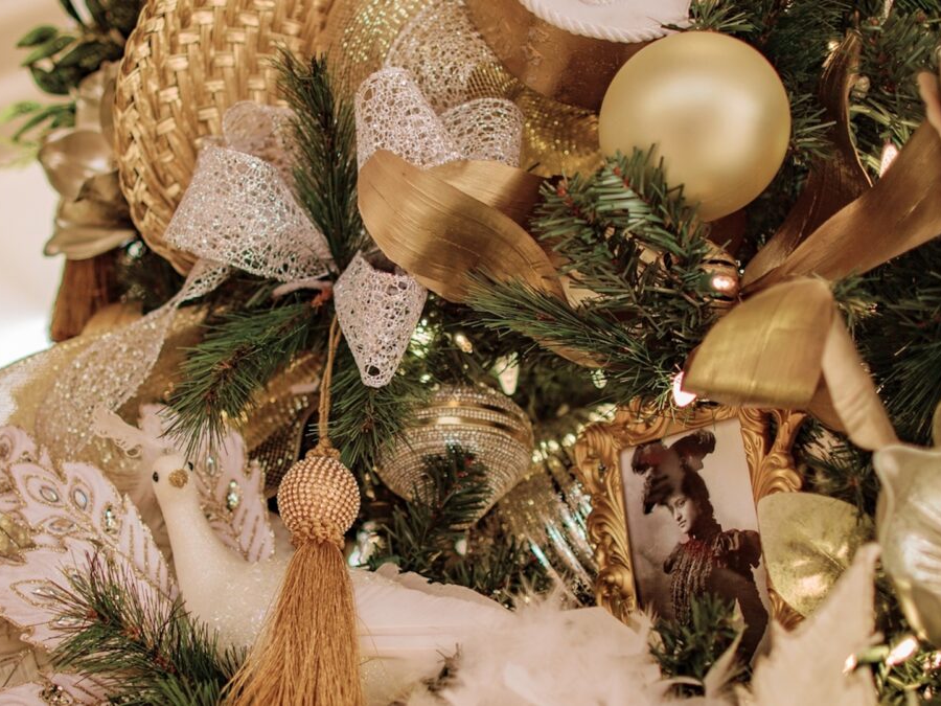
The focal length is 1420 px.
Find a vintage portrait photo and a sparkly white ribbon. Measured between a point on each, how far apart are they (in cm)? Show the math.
Vintage portrait photo: at (694, 524), depth ≈ 69.0 cm
Sparkly white ribbon: at (421, 145), depth ≈ 70.6 cm
Offset in the image plane ≈ 22.9 cm
Depth offset = 70.6 - 69.0 = 1.6 cm
Straight-line distance = √(offset in the image plane² + depth offset²) = √(22.9² + 1.6²) = 23.0 cm
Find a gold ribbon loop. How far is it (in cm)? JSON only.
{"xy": [806, 313], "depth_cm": 54.9}
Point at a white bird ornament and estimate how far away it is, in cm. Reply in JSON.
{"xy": [380, 597], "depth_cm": 67.1}
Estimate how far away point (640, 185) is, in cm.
59.5
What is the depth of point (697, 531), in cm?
68.8
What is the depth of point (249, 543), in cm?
78.2
